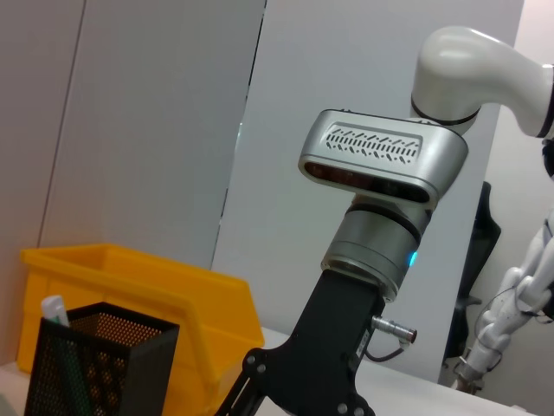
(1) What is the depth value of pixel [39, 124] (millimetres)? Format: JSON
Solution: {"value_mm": 505}
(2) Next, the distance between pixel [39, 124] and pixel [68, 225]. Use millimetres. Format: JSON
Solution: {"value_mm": 118}
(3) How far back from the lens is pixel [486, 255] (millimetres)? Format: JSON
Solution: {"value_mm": 2506}
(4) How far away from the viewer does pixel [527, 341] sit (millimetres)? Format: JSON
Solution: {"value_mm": 2504}
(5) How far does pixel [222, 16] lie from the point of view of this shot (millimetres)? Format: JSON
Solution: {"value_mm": 778}
